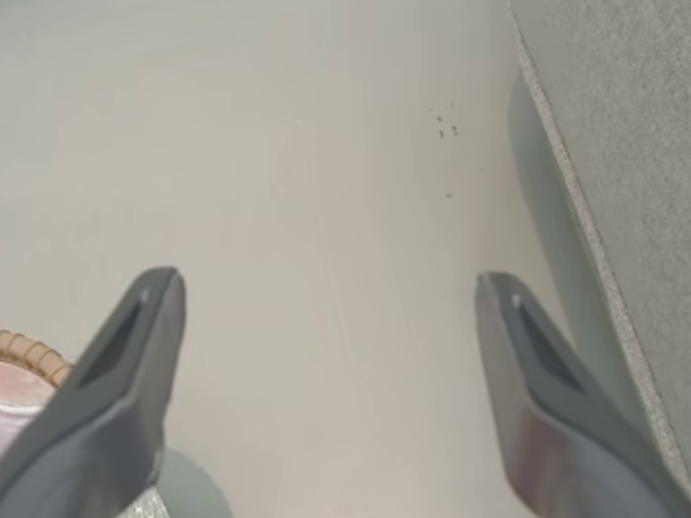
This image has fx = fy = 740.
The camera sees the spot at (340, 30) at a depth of 540 mm.
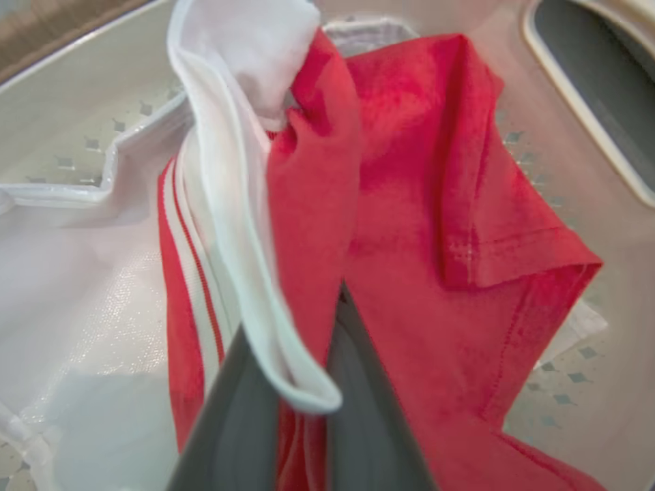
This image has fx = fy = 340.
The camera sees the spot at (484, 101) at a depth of 145 mm.
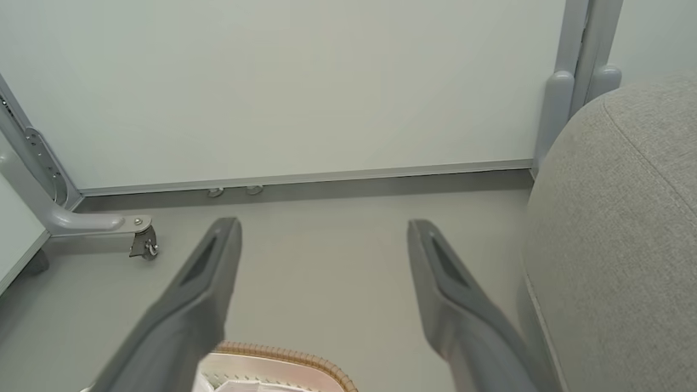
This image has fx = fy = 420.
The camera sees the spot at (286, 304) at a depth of 666 mm.
